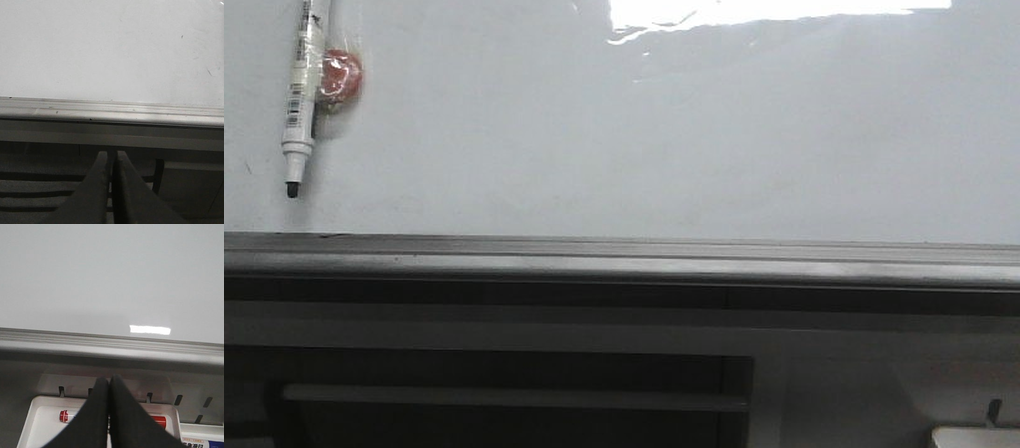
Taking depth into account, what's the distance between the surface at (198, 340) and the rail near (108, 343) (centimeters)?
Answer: 8.2 centimeters
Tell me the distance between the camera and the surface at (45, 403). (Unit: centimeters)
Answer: 32.1 centimeters
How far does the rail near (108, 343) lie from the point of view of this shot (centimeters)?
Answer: 20.6 centimeters
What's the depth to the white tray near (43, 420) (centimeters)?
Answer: 30.8 centimeters
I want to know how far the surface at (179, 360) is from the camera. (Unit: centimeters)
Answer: 20.5 centimeters
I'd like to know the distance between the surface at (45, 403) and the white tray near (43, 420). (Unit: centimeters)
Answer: 2.3 centimeters
